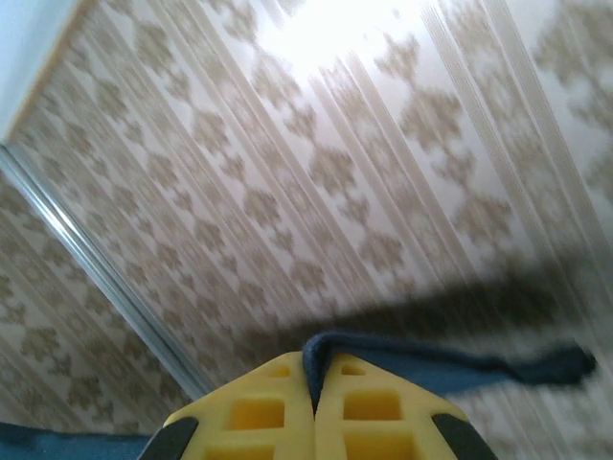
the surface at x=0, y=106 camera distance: 64 cm
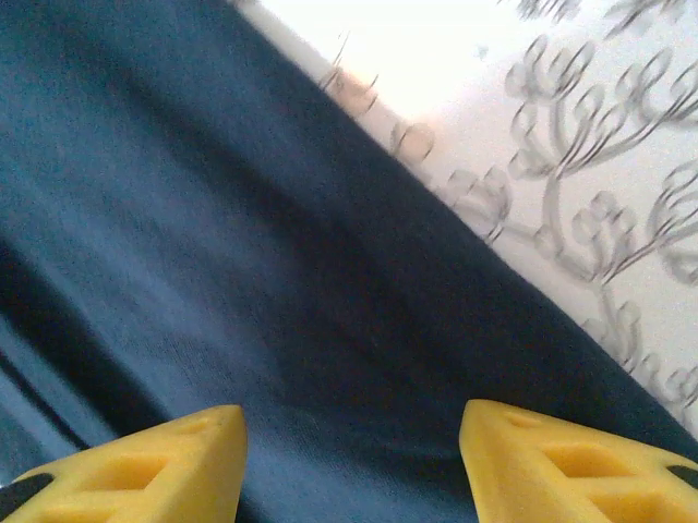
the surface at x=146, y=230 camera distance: 11 cm
